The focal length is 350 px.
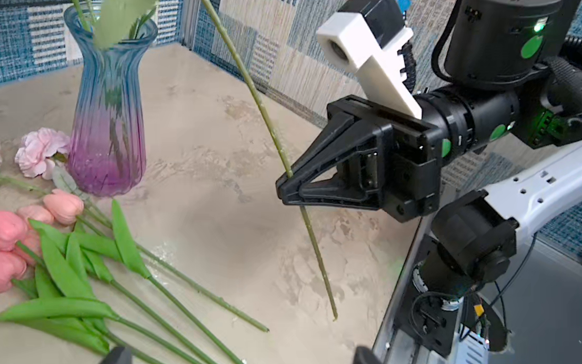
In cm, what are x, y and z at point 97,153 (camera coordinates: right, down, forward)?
(-25.0, -3.4, 42.4)

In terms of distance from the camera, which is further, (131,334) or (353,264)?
(353,264)

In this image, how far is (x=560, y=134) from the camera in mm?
335

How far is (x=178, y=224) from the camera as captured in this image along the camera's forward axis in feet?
1.584

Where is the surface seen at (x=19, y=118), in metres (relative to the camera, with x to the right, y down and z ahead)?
(-0.444, -0.096, 0.518)

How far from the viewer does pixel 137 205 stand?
0.480 metres

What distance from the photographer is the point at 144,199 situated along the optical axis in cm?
49.3

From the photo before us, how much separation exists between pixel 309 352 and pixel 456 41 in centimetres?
33.2

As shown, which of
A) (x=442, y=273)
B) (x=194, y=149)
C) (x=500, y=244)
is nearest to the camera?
(x=500, y=244)

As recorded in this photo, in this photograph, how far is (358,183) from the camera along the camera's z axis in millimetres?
283

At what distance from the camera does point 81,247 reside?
384 mm

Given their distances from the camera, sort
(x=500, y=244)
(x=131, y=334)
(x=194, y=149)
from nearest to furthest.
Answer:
(x=131, y=334) < (x=500, y=244) < (x=194, y=149)

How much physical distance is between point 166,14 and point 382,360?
2.835 ft

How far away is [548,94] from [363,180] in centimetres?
17.6

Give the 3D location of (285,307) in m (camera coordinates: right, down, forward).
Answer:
(-0.011, 0.145, 0.451)

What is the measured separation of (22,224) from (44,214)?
4.3 centimetres

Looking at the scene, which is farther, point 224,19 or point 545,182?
point 224,19

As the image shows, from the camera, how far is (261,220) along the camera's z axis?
545 mm

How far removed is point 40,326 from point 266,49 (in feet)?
2.441

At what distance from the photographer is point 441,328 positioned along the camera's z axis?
50.2 centimetres

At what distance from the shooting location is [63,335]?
1.065ft

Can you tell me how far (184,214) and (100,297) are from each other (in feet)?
0.518

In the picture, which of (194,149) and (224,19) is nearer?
(194,149)
